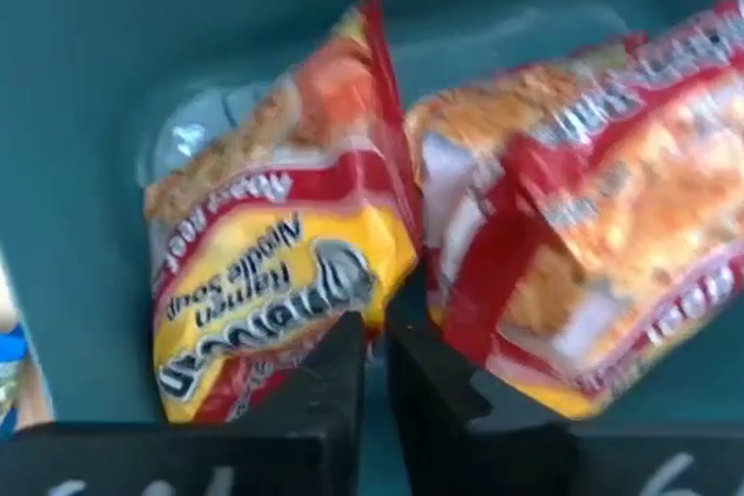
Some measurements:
<question>What move do the gripper fingers need, in their own frame, to reach the red-brown noodle packet at (270, 276)? A rough figure will do. Answer in a sentence.</question>
<answer>The fingertips will meet the red-brown noodle packet at (270, 276) after a gripper-frame move of 3 cm left, 0 cm up and 2 cm forward.</answer>
